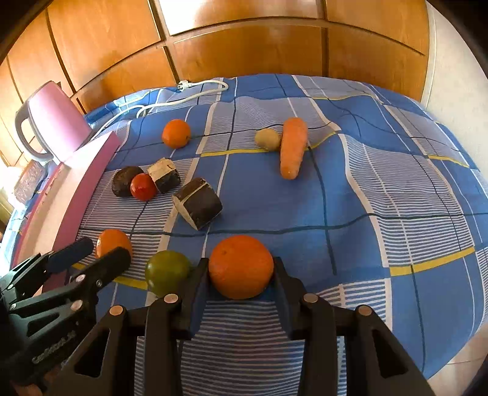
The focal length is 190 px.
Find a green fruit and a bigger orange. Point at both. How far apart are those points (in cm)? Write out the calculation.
Green fruit: at (168, 267), depth: about 10.4 cm
Bigger orange: at (241, 266), depth: about 9.4 cm
Offset in the image plane: about 4.4 cm
Depth offset = 10.4 - 9.4 = 1.0 cm
Straight-line distance = sqrt(offset in the image plane^2 + depth offset^2) = sqrt(4.4^2 + 1.0^2) = 4.5 cm
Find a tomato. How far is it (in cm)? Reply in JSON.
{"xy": [143, 187], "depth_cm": 16.5}
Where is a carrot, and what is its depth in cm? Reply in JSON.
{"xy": [293, 139], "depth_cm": 17.1}
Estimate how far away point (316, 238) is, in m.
0.12
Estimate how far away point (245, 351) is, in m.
0.09
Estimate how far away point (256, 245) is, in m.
0.10
